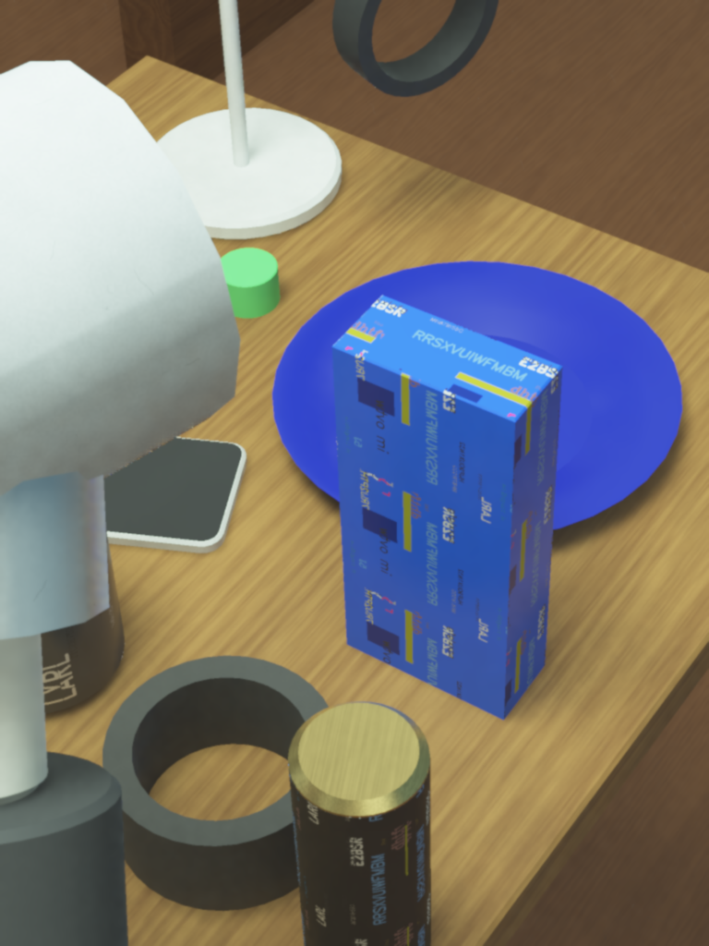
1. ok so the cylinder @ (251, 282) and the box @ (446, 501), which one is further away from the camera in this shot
cylinder
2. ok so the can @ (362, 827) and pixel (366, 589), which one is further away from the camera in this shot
pixel (366, 589)
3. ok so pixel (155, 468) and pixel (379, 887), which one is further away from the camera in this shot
pixel (155, 468)
